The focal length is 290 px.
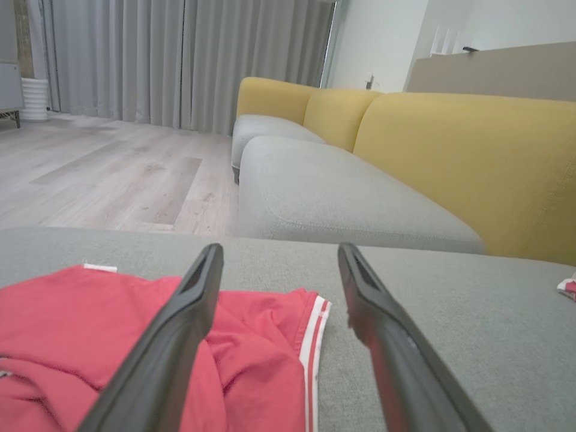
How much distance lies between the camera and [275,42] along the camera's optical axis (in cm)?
324.0

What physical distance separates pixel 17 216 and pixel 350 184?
1.194m

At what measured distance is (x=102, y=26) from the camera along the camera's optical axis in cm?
288.5

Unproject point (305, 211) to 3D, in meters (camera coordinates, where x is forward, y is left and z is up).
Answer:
(0.624, -0.036, 0.009)

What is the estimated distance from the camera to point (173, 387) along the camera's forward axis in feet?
0.195

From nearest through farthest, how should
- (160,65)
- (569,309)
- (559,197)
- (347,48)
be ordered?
(569,309), (559,197), (347,48), (160,65)

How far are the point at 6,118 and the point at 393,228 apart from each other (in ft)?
10.701

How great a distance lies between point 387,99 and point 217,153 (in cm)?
152.0

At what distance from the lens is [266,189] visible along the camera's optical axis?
0.744m

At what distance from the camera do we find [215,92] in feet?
10.866

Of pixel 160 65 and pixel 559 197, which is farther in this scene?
pixel 160 65

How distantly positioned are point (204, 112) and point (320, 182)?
299.4 cm

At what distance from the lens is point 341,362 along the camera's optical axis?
0.724 feet

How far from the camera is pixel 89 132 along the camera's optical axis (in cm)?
245.3

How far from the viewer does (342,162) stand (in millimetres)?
1094

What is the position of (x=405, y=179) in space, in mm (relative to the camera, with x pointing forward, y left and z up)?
(1134, -446, 137)

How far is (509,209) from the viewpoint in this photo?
2.325ft

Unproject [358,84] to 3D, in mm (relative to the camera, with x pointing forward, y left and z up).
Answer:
(2415, -568, 1062)

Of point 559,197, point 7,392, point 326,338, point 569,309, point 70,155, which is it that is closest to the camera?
point 7,392

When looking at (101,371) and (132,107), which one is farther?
(132,107)

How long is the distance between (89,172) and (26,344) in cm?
172.5

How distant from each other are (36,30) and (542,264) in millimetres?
4128

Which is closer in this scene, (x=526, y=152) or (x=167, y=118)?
(x=526, y=152)
